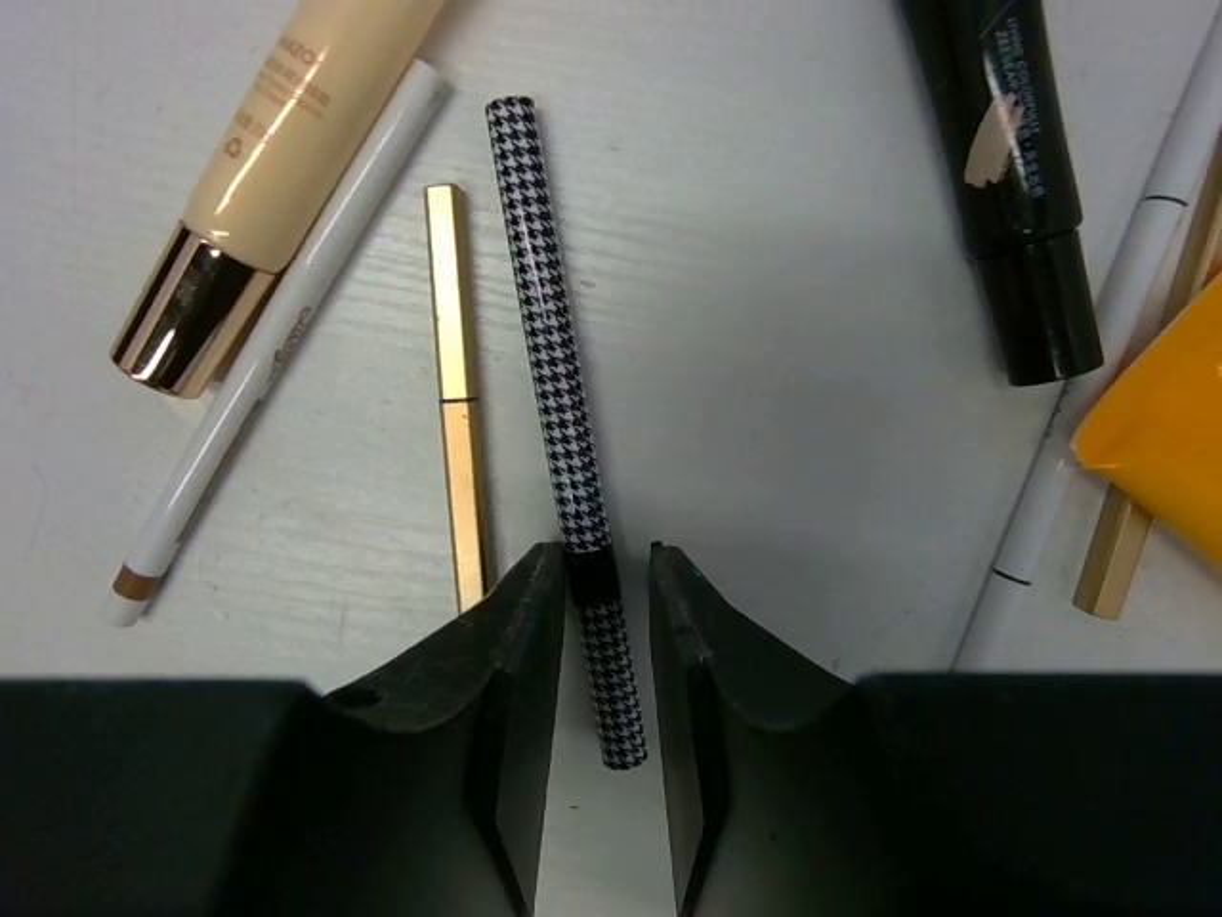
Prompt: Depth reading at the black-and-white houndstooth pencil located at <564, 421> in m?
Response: 0.140 m

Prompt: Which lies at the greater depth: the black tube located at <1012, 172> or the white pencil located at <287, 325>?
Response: the white pencil

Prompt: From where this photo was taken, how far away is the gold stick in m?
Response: 0.142 m

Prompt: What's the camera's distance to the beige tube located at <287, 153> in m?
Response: 0.127 m

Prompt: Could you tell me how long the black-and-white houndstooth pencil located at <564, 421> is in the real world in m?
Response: 0.130 m

